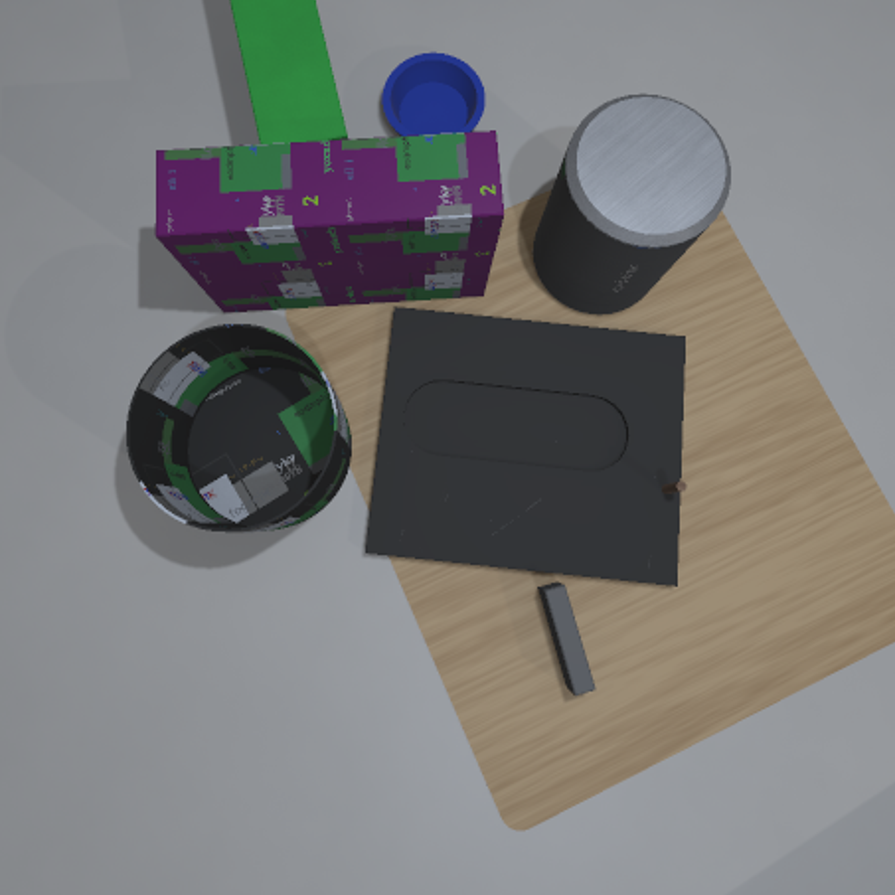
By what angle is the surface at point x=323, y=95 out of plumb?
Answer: 90°
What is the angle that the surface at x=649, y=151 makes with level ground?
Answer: 0°
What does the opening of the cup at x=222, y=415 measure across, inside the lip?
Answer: 8.9 cm
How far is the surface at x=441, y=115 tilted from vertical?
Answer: 90°
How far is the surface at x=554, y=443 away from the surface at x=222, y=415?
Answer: 18.2 cm
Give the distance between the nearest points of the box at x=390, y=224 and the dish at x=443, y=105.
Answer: 4.8 cm
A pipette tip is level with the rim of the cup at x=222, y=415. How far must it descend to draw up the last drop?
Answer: 7.9 cm
